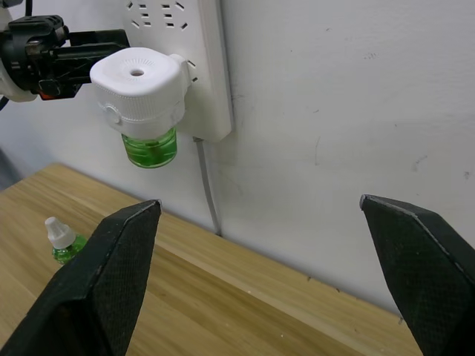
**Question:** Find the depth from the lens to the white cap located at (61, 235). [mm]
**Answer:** 362 millimetres

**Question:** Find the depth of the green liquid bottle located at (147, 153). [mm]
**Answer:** 230 millimetres

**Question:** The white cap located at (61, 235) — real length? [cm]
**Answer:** 4.2 centimetres

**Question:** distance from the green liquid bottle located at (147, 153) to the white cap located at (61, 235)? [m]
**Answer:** 0.219 metres

